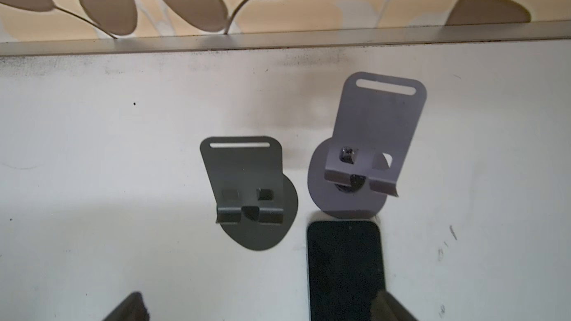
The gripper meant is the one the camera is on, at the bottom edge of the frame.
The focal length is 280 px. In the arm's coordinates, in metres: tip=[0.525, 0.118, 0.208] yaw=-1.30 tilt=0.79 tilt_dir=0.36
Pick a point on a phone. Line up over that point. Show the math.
Phone: pixel (345, 243)
Where the gripper would land: (274, 267)
Gap right in the picture: about 0.069 m
Gap up in the picture: about 0.021 m
Picture right, in the arm's axes = (cos(yaw), sin(yaw)) = (cos(-1.30), sin(-1.30)) = (0.267, -0.964)
Picture up, in the arm's axes = (-sin(yaw), cos(yaw)) = (0.964, 0.267)
Move = gap right * picture right + gap up * picture up = 0.069 * (0.267, -0.964) + 0.021 * (0.964, 0.267) = (0.039, -0.061) m
New position = tip + move = (0.525, 0.118) + (0.039, -0.061) = (0.564, 0.057) m
Length of the move = sqrt(0.039^2 + (-0.061)^2) = 0.072 m
Lined up already (within 0.02 m)? 0.072 >= 0.02, so no
